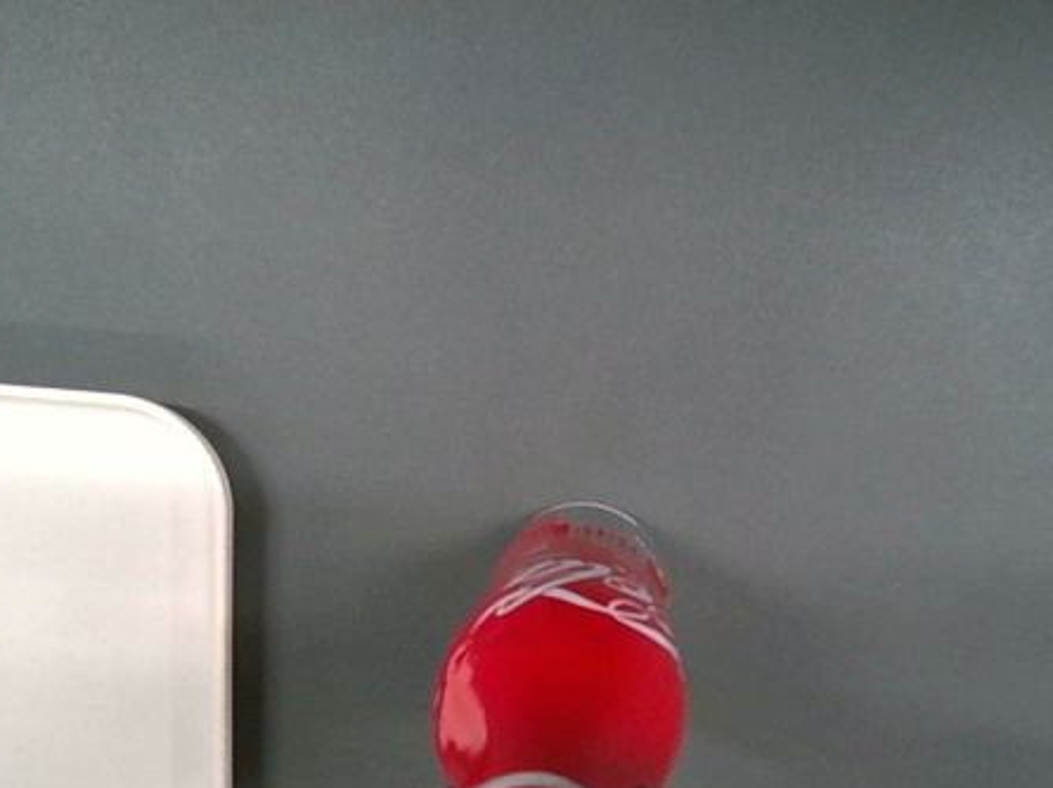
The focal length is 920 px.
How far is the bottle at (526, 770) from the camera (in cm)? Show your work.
True size ≈ 4.3 cm
Opposite edges: (438, 762), (664, 783)
Apparent size = √((664 - 438)² + (783 - 762)²) = 227 px
Depth = focal length · true size / apparent size = 920 · 4.3 / 227 = 17.4 cm
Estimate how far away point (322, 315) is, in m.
0.273
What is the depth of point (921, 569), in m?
0.285
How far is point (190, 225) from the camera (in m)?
0.269
